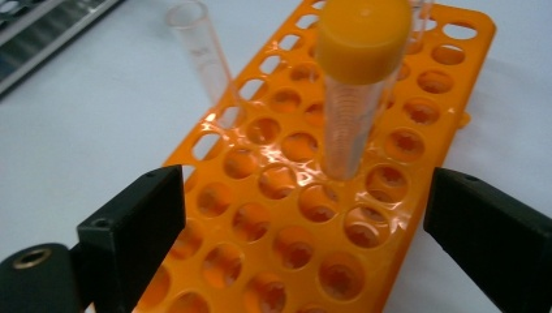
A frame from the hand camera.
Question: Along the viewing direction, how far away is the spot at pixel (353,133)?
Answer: Around 3.8 inches.

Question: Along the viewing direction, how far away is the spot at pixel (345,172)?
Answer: Around 4.9 inches.

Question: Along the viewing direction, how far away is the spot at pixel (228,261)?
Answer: Around 4.9 inches.

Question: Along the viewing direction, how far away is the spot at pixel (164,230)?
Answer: Around 3.1 inches.

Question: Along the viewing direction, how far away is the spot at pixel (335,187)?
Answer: Around 5.1 inches.

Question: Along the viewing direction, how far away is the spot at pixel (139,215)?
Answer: Around 2.6 inches.

